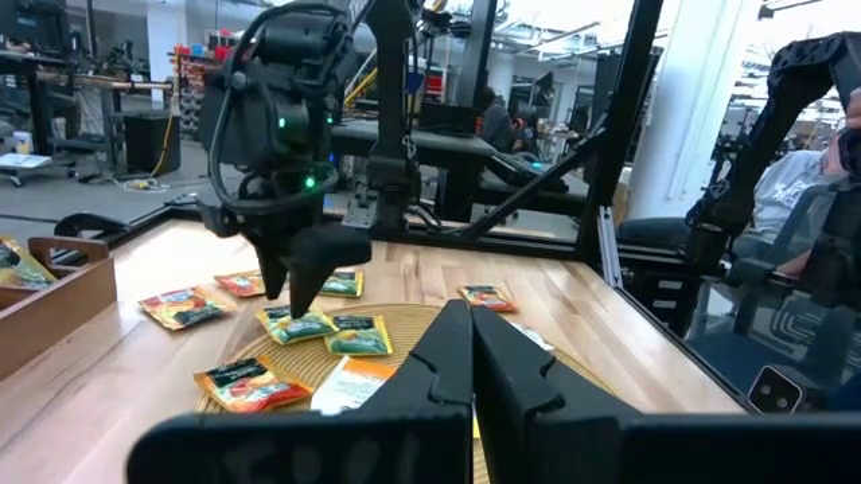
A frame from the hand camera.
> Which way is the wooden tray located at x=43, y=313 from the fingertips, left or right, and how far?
0.346 m to the left
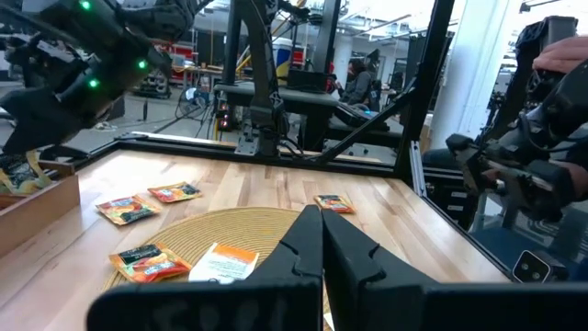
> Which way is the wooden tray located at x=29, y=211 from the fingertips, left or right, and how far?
0.343 m to the left
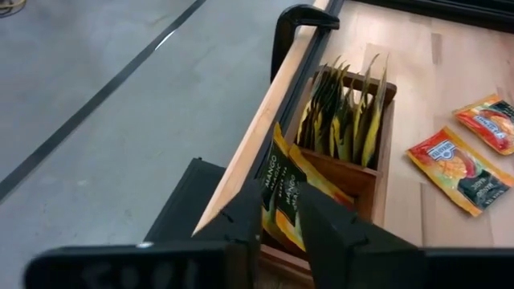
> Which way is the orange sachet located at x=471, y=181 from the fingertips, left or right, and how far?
0.183 m to the right
